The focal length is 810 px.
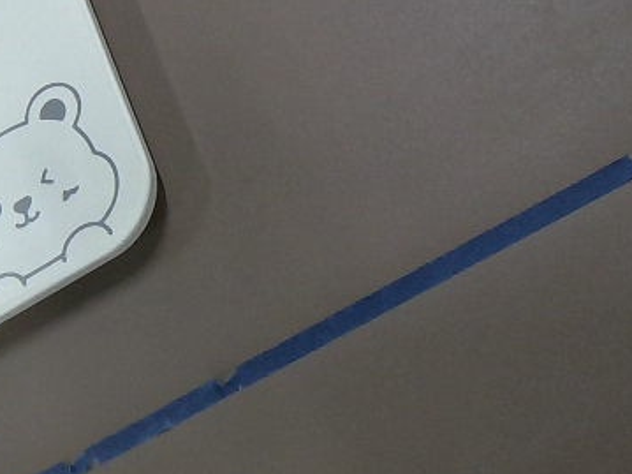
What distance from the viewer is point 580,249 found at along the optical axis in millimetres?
313

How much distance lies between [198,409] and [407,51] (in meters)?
0.180

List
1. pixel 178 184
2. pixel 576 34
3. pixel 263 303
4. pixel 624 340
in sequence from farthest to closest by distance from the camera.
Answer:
pixel 178 184, pixel 263 303, pixel 576 34, pixel 624 340

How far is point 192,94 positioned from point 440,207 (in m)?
0.134

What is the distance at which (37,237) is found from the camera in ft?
1.316

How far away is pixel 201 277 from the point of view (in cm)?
36.8

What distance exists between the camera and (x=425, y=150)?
0.343 meters

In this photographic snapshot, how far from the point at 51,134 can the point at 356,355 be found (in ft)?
0.630

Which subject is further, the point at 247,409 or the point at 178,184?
the point at 178,184

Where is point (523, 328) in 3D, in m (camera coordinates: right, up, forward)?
(0.081, -0.036, 0.315)

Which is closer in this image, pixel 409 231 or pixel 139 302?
pixel 409 231

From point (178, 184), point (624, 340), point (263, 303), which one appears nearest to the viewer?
point (624, 340)

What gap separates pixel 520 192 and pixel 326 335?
0.100m

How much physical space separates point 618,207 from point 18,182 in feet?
0.930

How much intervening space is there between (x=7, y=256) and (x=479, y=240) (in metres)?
0.228

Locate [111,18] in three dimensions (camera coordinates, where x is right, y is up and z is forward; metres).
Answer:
(-0.103, 0.110, 0.415)

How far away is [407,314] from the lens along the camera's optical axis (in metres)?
0.332

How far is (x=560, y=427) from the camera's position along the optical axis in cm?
30.4

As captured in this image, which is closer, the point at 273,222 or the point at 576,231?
the point at 576,231

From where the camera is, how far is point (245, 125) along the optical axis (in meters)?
0.376

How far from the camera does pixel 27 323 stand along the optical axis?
395 mm

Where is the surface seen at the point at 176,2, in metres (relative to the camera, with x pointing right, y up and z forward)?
(-0.068, 0.116, 0.403)

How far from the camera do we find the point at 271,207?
1.191 feet
